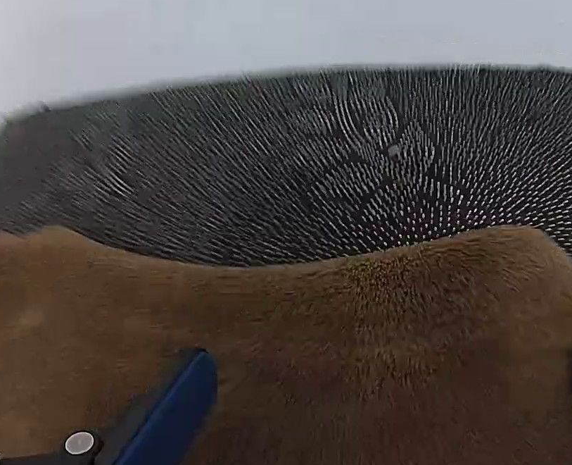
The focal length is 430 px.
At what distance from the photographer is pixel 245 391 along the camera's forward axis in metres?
0.12

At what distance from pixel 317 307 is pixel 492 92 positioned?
154 mm

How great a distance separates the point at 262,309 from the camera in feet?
0.45

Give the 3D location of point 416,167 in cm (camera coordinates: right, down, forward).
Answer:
(5.8, -2.9, 18.7)

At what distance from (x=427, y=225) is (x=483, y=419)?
0.09m

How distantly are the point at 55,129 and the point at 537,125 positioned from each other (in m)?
0.32

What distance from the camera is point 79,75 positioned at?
1.096ft

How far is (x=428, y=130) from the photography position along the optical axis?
198 mm

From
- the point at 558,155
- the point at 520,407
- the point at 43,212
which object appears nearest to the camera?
the point at 520,407

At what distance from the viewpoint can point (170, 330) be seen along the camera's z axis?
0.14 meters

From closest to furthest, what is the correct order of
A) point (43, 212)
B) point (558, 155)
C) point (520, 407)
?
point (520, 407) → point (558, 155) → point (43, 212)

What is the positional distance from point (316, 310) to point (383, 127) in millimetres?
112

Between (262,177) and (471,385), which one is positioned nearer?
(471,385)

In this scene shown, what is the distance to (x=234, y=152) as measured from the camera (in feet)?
0.73

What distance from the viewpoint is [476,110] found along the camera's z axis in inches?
7.77

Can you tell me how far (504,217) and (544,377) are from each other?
0.255ft

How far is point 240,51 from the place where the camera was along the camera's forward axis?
27.9 centimetres

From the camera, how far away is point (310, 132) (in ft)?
0.71

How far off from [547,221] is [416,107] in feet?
0.30

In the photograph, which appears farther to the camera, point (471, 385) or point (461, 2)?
point (461, 2)

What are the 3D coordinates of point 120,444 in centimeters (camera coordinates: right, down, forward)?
(-3.6, 4.2, 7.8)

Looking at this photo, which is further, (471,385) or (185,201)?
(185,201)

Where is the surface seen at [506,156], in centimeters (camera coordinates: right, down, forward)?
(9.8, -3.5, 17.6)
